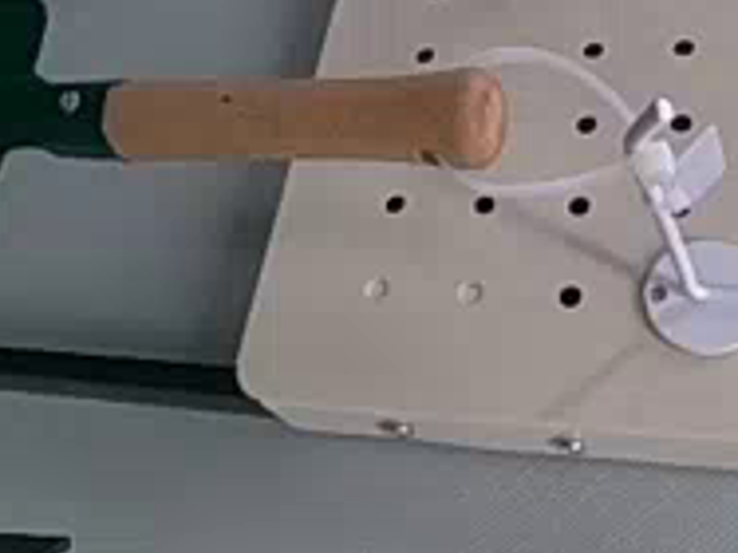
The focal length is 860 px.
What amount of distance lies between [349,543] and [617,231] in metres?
0.121

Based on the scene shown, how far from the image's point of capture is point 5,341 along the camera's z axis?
1.102ft

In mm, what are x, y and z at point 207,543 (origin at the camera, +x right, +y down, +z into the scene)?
(-48, 81, 276)

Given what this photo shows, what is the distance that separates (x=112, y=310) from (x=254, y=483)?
91mm

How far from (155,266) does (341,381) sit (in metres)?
0.110

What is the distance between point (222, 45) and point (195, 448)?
16.9 cm

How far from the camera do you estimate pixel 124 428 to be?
0.302m

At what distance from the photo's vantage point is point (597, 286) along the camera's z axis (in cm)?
23.5

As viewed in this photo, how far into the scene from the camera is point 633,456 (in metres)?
0.231

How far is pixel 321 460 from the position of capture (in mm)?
273

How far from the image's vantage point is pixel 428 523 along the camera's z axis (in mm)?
254

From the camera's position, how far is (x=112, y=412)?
1.001 ft

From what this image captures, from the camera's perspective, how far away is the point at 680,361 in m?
0.219

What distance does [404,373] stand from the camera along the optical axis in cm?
24.4

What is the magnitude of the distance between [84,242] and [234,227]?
0.063 meters

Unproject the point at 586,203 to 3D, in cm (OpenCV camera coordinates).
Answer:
(6.5, -2.2, 24.8)

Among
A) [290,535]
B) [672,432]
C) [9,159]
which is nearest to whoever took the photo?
[672,432]

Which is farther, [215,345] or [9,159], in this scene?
[9,159]

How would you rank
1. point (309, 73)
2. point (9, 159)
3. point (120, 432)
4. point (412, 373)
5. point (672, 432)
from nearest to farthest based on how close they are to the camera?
point (672, 432), point (412, 373), point (120, 432), point (309, 73), point (9, 159)

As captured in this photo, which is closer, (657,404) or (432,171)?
(657,404)

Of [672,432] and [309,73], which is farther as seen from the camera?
[309,73]

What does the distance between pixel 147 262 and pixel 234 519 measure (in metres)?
0.104

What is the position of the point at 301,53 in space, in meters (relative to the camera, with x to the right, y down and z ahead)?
(-0.026, -0.091, 0.347)
